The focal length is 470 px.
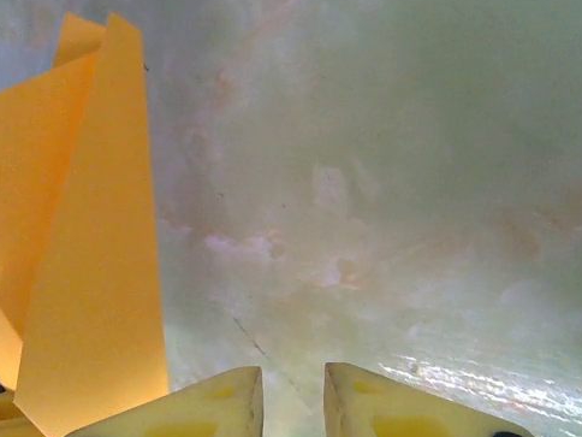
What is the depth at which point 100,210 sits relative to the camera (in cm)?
12.6

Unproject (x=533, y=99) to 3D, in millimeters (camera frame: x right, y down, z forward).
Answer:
(53, -26, 101)

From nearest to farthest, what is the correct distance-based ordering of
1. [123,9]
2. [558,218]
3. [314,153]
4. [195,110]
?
[558,218]
[314,153]
[195,110]
[123,9]

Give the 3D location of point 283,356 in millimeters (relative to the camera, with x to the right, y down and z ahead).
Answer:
(-3, 49, 167)

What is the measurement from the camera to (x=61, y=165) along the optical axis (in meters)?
0.121

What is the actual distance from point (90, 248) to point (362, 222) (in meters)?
0.076

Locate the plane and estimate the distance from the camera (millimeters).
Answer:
(53,240), 119 millimeters

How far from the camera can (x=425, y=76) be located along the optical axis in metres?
0.116

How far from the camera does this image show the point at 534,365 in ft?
0.363

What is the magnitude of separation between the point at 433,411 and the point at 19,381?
0.346ft

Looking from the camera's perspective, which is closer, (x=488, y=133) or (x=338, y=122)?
(x=488, y=133)

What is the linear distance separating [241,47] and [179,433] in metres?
0.123

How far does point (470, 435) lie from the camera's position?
0.212 ft

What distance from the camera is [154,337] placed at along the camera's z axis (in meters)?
0.144

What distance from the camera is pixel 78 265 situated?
0.125 metres

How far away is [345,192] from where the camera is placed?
13.8cm

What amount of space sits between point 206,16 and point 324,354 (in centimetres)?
12.4

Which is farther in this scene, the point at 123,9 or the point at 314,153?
the point at 123,9
